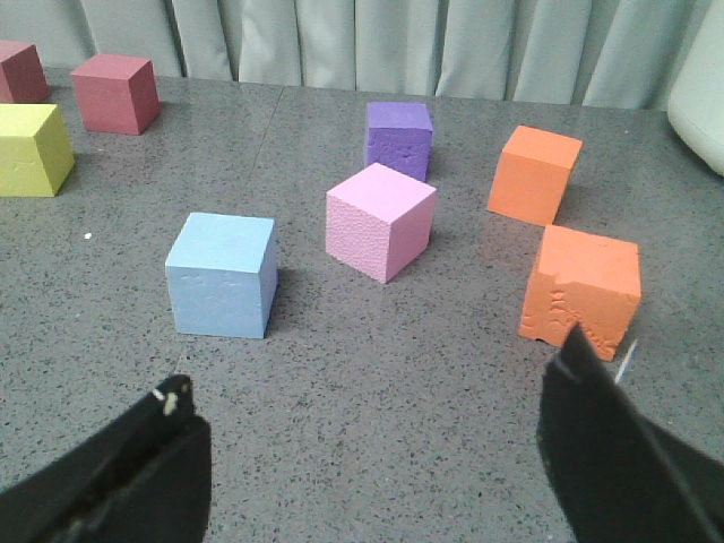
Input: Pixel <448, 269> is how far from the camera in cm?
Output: 44.6 cm
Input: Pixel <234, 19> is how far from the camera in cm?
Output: 68.5 cm
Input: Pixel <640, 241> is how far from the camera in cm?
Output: 48.9 cm
